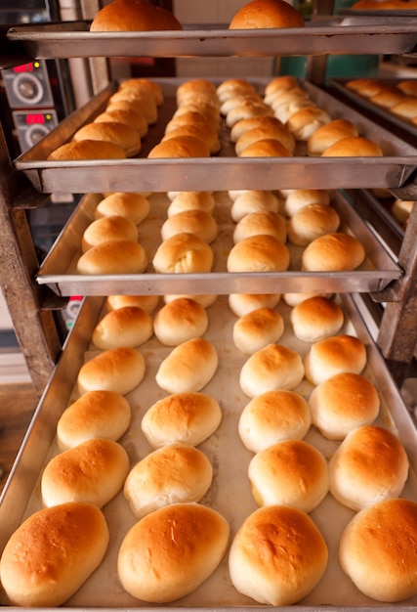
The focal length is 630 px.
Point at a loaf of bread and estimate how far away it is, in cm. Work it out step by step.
Position in the image: (172, 551)
Edges: (122, 585), (223, 517)
Size in the image = √((223 - 122)² + (585 - 517)²) = 122 px
Actual size ≈ 11.1 cm
Depth = focal length × actual size / size in the image = 630 × 11.1 / 122 = 57.3 cm
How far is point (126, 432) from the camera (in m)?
0.727
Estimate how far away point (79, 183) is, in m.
0.662
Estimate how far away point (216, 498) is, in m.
0.659
